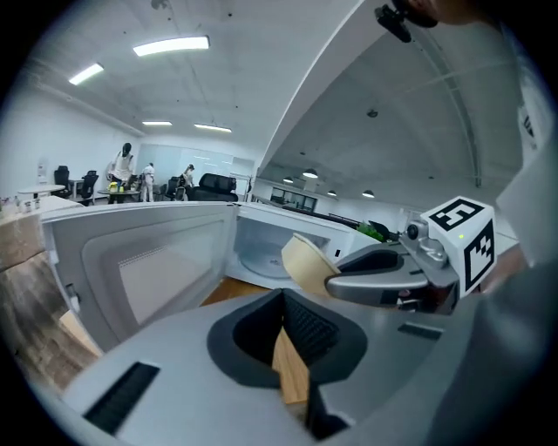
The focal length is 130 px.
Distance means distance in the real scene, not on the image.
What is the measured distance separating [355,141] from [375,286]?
182.78 inches

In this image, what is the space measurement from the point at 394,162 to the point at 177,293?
223.93 inches

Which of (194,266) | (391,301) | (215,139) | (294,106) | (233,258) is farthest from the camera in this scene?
(215,139)

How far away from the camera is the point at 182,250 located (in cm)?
19.1

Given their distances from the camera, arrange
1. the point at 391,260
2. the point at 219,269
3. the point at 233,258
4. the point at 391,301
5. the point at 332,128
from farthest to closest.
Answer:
the point at 332,128, the point at 233,258, the point at 219,269, the point at 391,260, the point at 391,301

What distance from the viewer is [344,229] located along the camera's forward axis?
1.123 feet

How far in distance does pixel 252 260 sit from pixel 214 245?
19.3 cm

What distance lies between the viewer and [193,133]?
3831 millimetres

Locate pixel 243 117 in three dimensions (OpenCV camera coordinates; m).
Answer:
(-1.175, -3.506, 3.600)

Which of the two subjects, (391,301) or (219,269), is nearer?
(391,301)

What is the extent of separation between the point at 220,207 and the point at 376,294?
29.3 cm

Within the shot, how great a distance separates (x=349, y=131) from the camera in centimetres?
294.0

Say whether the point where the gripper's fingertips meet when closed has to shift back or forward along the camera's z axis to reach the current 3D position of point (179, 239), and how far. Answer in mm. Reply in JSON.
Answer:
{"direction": "forward", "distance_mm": 65}

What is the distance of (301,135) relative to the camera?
3.820 meters

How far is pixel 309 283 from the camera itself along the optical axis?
0.135m

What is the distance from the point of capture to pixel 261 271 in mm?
402

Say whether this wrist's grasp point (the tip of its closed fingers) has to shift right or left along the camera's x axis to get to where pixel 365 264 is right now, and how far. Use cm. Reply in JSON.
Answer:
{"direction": "right", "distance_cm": 9.8}

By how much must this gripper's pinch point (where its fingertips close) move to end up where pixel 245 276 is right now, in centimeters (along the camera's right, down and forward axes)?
(-11.2, 11.5, 27.1)

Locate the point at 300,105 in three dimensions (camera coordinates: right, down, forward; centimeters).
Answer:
(23.5, -129.3, 116.1)

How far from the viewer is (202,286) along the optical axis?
0.273m

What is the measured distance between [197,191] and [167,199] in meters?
4.432

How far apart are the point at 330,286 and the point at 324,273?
0.015 metres

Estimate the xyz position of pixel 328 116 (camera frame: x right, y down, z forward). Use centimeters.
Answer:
(122.4, -264.7, 263.1)

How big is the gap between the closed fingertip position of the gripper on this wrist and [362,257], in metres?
0.100

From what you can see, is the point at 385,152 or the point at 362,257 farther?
the point at 385,152

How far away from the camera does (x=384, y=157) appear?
3408 mm
